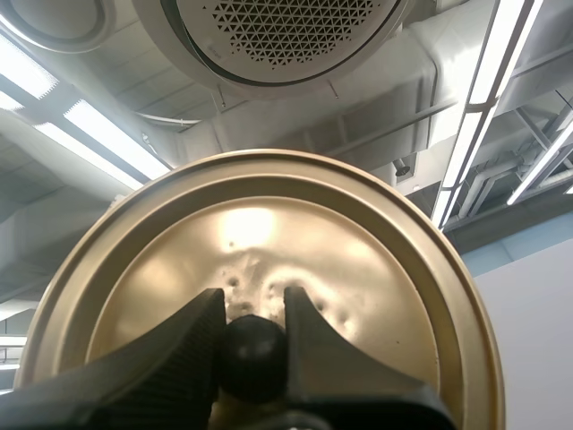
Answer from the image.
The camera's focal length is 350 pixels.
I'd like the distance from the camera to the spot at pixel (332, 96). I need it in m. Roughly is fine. 1.96 m, roughly.
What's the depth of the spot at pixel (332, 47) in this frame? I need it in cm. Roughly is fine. 134 cm.
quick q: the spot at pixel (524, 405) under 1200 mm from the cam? yes
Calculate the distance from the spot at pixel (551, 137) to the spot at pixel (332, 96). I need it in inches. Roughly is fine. Straight line: 125 in.
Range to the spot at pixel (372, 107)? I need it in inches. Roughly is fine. Its depth is about 79 in.
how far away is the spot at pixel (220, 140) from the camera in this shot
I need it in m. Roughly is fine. Its depth is about 2.09 m.
